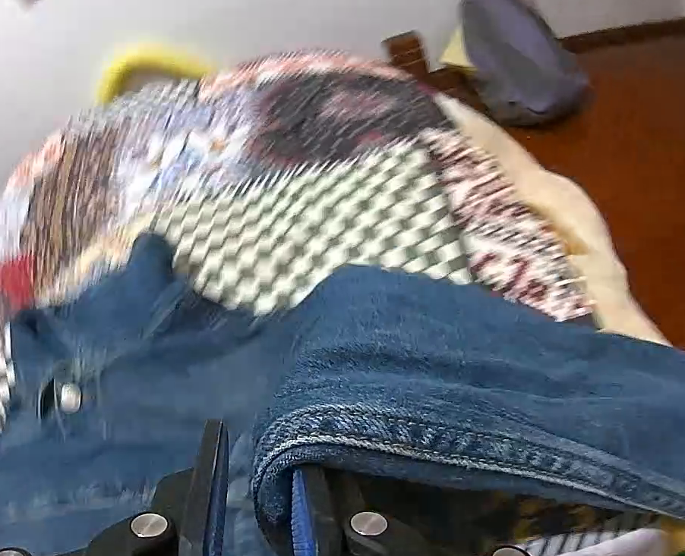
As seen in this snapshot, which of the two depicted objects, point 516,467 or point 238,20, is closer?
point 516,467

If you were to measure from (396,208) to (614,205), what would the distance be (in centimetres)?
90.5

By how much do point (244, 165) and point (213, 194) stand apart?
48 millimetres

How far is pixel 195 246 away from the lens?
404 mm

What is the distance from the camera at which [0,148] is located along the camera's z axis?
1306mm

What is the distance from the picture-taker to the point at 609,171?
1078 mm

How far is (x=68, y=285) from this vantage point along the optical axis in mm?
431

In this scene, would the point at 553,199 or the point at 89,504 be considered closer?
the point at 89,504

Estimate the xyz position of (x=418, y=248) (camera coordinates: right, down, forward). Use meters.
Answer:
(0.058, -0.023, 0.352)

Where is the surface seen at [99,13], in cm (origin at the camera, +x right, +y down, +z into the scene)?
(-68.1, -82.3, 110.0)

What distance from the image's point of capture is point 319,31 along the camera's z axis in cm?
131.3

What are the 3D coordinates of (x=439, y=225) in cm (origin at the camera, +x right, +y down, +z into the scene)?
(7.6, -4.1, 35.8)

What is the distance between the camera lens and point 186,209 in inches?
17.24

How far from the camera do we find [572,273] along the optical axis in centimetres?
28.8

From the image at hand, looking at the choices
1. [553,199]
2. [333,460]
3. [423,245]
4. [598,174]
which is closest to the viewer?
[333,460]

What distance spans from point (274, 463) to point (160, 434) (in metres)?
0.224

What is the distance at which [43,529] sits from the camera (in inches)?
10.22

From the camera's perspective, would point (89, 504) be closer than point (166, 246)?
Yes

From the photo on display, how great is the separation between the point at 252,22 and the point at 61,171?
0.901 m

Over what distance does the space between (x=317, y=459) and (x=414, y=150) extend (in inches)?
14.66

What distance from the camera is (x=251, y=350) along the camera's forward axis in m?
0.311

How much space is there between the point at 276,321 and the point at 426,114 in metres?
0.300

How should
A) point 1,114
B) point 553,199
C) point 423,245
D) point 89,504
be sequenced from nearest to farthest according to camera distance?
point 89,504 < point 423,245 < point 553,199 < point 1,114
